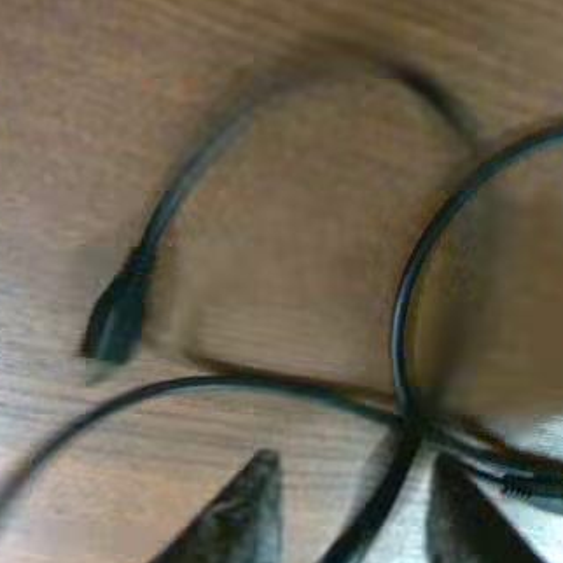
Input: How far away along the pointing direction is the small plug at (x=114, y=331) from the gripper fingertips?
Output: roughly 115 mm
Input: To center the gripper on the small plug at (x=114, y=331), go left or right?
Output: left
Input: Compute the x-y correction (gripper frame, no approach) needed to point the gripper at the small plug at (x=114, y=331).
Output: left 96 mm, then down 40 mm
